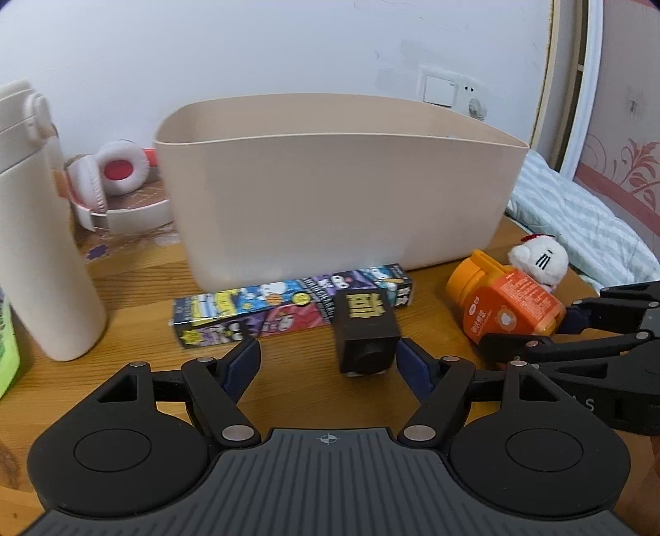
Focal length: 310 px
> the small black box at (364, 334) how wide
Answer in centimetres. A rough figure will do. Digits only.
4
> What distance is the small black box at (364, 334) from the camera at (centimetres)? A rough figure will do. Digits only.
16
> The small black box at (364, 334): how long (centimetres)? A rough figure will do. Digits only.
5
